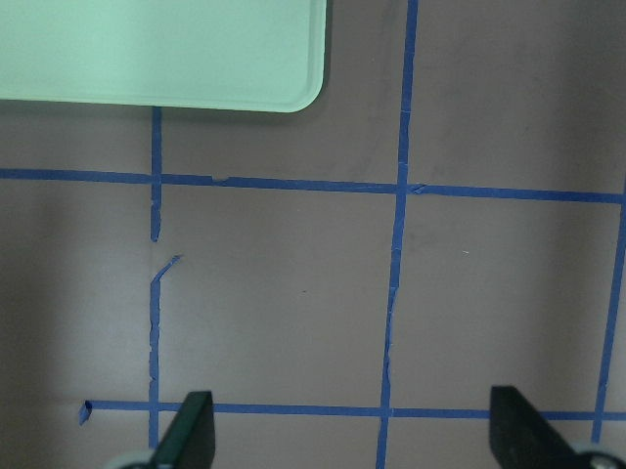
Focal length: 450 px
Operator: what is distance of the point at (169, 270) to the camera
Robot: 45.6 cm
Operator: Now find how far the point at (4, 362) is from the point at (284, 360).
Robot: 28.4 cm
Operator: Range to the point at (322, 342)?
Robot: 47.1 cm
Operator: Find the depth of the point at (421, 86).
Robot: 44.6 cm
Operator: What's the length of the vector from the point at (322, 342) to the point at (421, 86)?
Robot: 27.6 cm
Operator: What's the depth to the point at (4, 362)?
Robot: 45.9 cm
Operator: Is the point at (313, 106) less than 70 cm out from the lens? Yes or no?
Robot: yes
